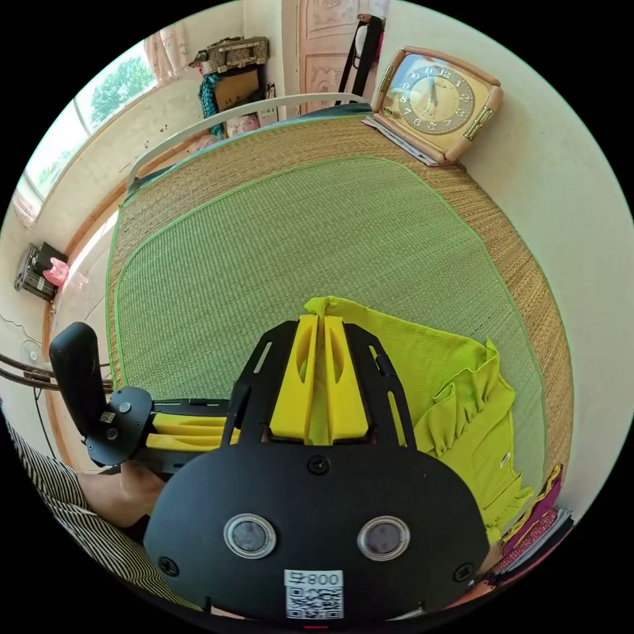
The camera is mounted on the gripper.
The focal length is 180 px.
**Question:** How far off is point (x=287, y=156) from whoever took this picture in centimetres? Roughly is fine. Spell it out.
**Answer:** twenty-eight centimetres

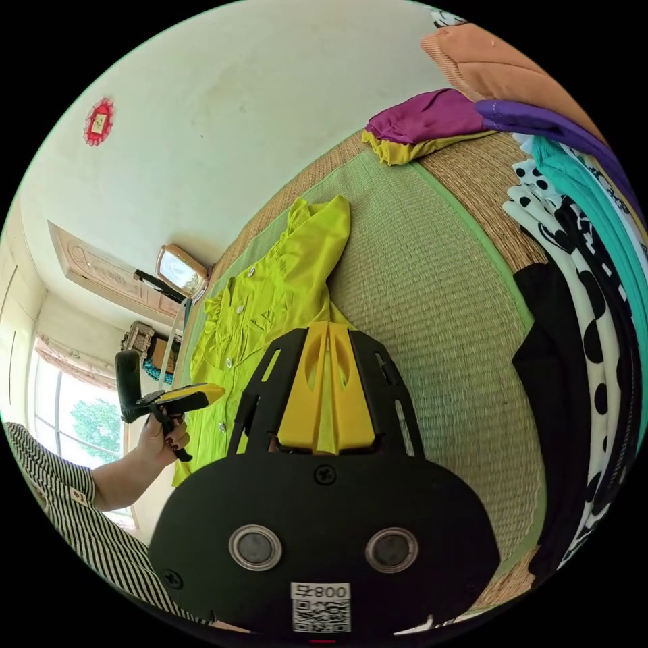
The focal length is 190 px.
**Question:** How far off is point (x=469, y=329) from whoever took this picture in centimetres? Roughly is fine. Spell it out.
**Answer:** ten centimetres

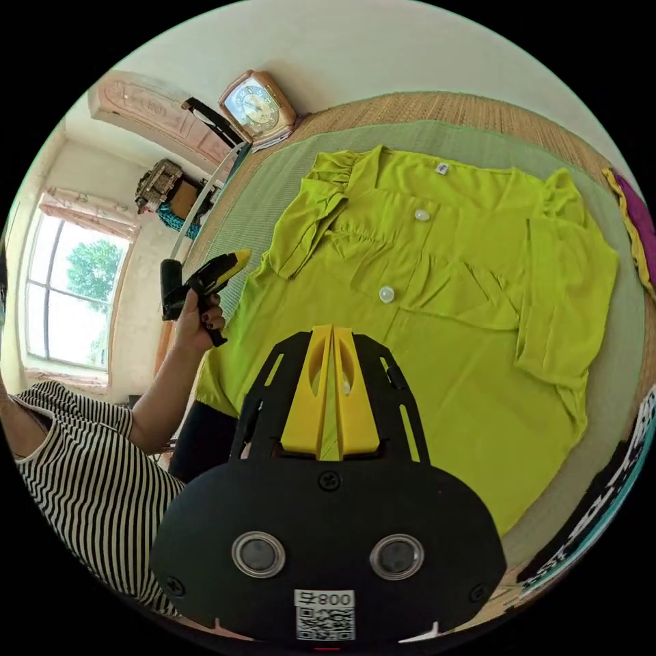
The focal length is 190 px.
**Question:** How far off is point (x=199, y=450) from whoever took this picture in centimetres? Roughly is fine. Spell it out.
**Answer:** twenty-nine centimetres

